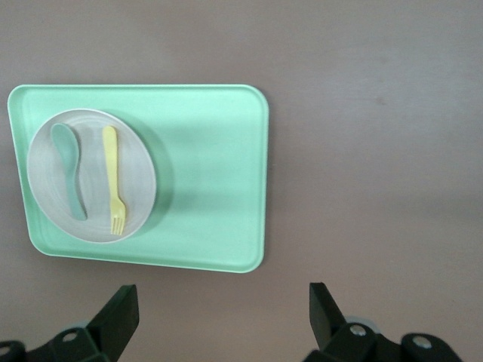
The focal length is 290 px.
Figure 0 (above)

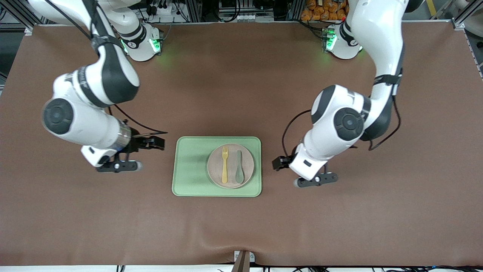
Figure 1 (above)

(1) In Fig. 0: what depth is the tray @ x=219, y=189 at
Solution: about 41.6 cm
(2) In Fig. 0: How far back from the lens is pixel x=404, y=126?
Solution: about 36.6 cm
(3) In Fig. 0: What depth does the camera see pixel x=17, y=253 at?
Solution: about 49.3 cm
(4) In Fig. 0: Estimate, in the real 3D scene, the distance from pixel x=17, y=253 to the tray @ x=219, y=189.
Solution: about 37.5 cm
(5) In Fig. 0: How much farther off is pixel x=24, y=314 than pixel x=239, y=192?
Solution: about 11.0 cm
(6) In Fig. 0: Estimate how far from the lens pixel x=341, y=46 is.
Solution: about 35.4 cm
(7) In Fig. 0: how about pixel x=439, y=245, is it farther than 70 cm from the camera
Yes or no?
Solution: no
